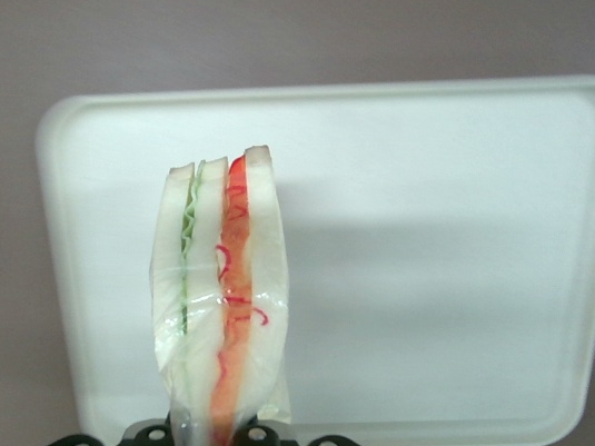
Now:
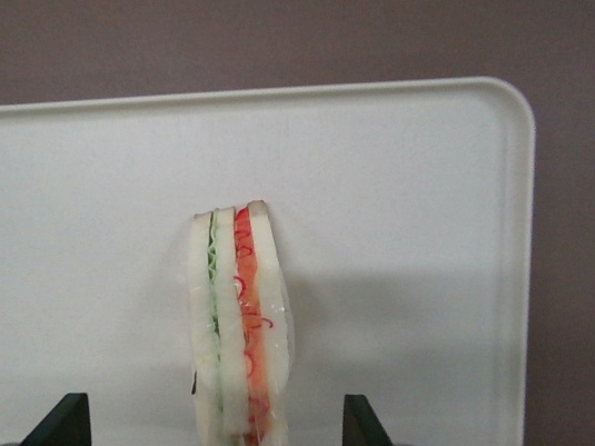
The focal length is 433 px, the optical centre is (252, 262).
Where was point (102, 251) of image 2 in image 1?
hidden
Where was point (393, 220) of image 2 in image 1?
[486, 210]
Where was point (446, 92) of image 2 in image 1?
[550, 91]
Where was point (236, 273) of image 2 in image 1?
moved
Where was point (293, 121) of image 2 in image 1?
[403, 115]
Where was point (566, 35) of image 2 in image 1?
out of view
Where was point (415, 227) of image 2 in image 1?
[505, 217]
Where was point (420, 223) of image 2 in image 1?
[511, 213]
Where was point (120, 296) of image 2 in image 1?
hidden
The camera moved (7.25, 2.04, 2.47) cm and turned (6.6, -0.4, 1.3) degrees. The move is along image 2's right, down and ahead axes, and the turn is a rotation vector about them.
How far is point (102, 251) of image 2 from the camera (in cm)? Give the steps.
Match in image 1: hidden, so can't triangulate
Depth ≈ 27.3 cm
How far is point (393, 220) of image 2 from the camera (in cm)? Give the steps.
Match in image 1: (486, 210)
Lens distortion: small
With the camera's turn undone = (486, 210) rotated by (-6.6, 0.4, -1.3) degrees = (487, 255)
Parallax in x = 487 - 393 = 94 px
Pixels from centre = 487 - 252 = 235 px
Depth = (focal length × move right - pixels from centre × move ahead) / parallax = (433 × 7.25 - 235 × 2.47) / 94 = (3139.25 - 580.45) / 94 = 2558.8 / 94 = 27.2 cm
